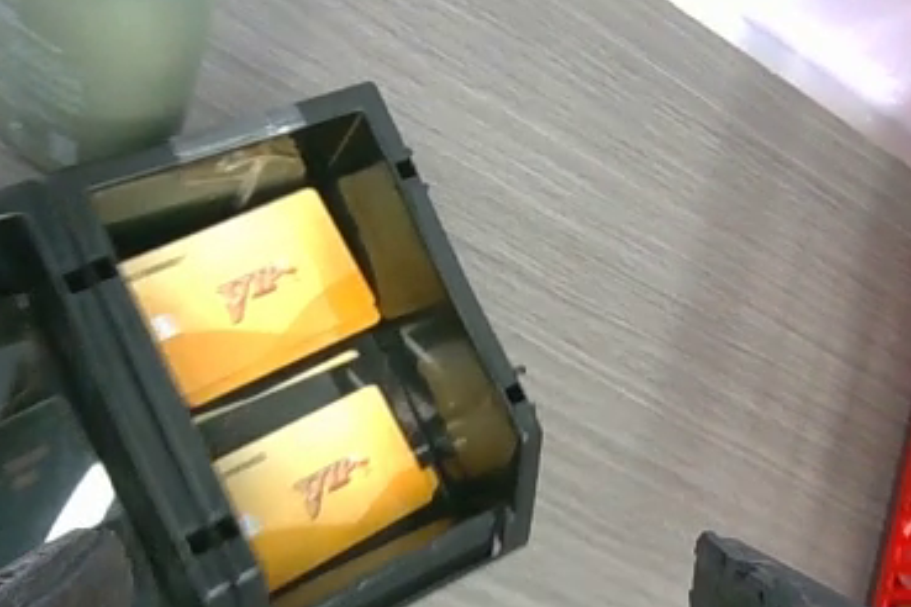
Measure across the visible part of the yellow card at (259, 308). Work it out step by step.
Physical size: about 6.0 cm
Edge pixels: (220, 225), (286, 366)
Apparent size = sqrt((286 - 220)^2 + (366 - 225)^2) = 156 px
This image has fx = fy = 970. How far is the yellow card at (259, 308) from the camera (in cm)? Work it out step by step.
Depth = focal length * physical size / apparent size = 970 * 6.0 / 156 = 37.3 cm
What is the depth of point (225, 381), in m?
0.361
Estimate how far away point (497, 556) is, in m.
0.380
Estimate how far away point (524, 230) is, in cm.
45.1
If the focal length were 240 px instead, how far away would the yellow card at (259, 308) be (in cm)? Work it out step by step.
Depth = focal length * physical size / apparent size = 240 * 6.0 / 156 = 9.2 cm
